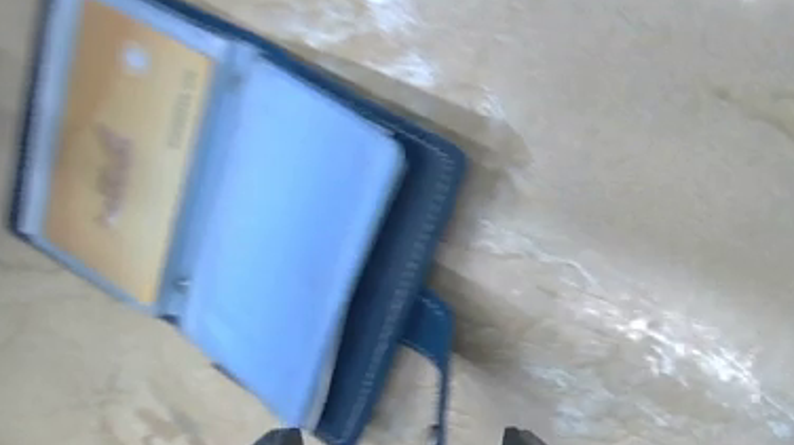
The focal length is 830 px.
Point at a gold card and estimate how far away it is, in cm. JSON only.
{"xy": [138, 91], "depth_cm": 25.3}
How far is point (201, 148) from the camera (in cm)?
24.9
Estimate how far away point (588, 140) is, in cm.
21.4
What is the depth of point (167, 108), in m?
0.25
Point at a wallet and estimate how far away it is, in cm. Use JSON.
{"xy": [208, 176], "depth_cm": 25.2}
